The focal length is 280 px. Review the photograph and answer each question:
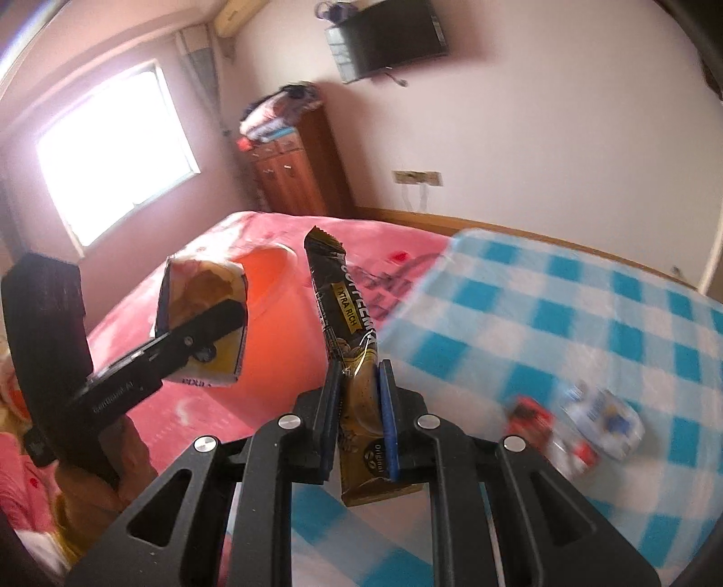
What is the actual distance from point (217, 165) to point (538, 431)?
9.497 ft

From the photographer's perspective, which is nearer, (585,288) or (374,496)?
(374,496)

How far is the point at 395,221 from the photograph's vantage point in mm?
1991

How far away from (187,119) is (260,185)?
1.061 meters

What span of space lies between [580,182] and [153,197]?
307.7 cm

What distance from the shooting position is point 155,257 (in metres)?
2.002

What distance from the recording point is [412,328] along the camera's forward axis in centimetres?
35.2

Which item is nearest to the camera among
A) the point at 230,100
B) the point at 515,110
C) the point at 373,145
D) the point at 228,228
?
the point at 515,110

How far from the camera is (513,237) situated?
17.00 inches

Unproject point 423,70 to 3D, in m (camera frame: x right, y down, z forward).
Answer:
(0.311, -1.198, 1.067)

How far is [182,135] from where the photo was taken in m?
1.832

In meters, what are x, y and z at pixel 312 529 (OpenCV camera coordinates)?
(-0.049, 0.218, 0.192)

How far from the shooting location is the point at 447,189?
1528mm

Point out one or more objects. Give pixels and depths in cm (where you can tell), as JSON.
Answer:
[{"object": "clear white-and-blue packet", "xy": [605, 425]}, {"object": "black-and-gold coffee sachet", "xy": [347, 324], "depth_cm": 13.2}, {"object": "red wrapper", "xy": [533, 416], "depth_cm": 19.8}, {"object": "blue-checked tablecloth", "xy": [565, 324], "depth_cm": 27.8}]

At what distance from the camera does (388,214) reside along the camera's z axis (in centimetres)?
198.8

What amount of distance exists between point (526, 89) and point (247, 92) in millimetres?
2476

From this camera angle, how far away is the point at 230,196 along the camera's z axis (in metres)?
2.386

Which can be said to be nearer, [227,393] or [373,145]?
[227,393]
